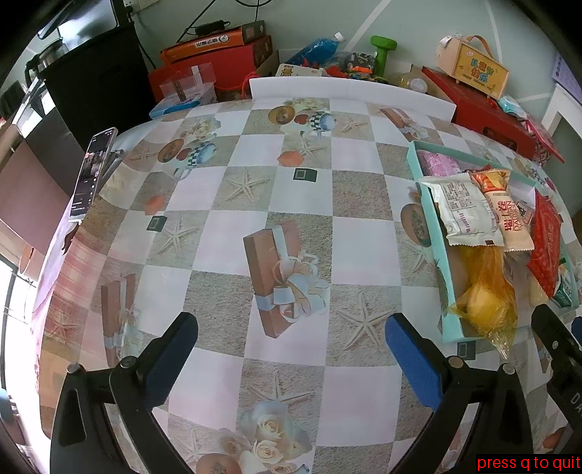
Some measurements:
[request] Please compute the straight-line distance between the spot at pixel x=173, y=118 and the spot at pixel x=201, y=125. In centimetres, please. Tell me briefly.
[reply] About 9.2cm.
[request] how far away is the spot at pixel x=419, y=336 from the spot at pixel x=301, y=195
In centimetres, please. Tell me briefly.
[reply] Straight line: 17.3cm.
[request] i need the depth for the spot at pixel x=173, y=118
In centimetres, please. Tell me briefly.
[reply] Maybe 32.1cm.
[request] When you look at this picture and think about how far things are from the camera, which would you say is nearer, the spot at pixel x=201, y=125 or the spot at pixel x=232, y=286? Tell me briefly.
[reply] Should be the spot at pixel x=232, y=286.
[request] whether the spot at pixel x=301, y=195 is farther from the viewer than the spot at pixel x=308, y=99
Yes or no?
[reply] No.
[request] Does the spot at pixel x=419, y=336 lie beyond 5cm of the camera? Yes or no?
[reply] Yes.
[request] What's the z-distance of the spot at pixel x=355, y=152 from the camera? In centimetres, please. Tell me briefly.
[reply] It's 24.8cm away.
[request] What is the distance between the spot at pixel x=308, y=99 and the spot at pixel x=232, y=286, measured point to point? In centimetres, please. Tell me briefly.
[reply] Around 31.6cm.
